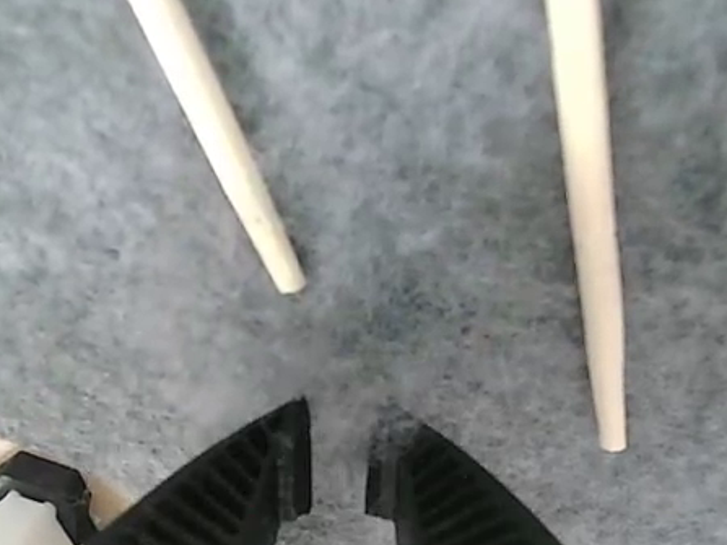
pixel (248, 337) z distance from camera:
12.8 cm
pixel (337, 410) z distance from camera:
13.4 cm
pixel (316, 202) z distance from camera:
11.1 cm
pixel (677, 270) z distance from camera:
10.8 cm
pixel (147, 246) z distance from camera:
12.1 cm
